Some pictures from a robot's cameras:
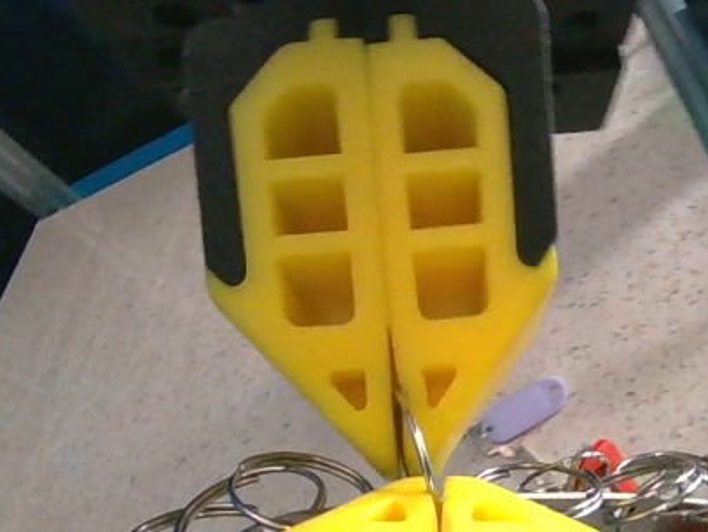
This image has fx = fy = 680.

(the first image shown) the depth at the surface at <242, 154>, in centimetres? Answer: roughly 9.7 cm
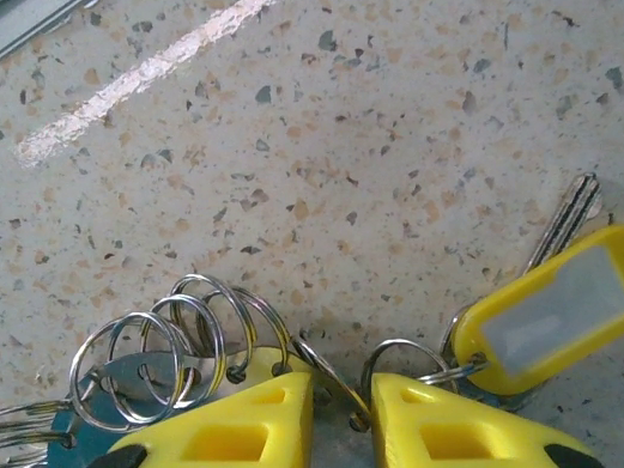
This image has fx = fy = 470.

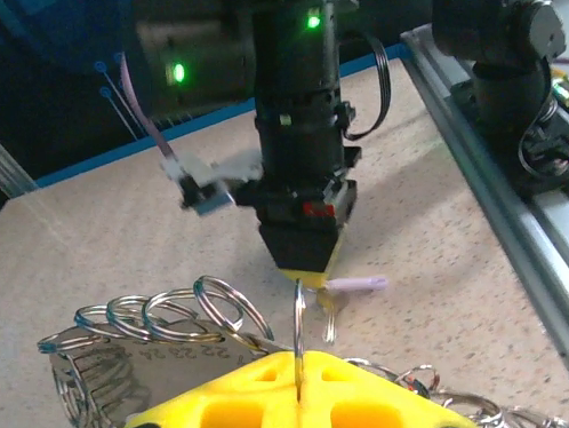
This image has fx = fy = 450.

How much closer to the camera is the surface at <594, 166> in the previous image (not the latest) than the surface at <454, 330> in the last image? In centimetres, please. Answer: 20.2 cm
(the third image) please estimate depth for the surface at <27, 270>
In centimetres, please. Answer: roughly 58.0 cm
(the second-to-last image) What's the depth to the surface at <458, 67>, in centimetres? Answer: roughly 9.1 cm
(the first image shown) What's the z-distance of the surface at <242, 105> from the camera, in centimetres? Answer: roughly 9.7 cm
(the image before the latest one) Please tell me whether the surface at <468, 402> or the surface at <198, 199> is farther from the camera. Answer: the surface at <198, 199>
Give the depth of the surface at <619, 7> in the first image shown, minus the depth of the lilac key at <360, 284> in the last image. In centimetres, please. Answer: -23.0 cm
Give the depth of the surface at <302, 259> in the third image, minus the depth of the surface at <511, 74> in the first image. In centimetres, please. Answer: 22.0 cm
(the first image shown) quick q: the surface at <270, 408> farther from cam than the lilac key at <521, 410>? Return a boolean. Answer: true
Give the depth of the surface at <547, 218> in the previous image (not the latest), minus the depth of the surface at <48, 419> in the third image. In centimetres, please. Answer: -27.9 cm
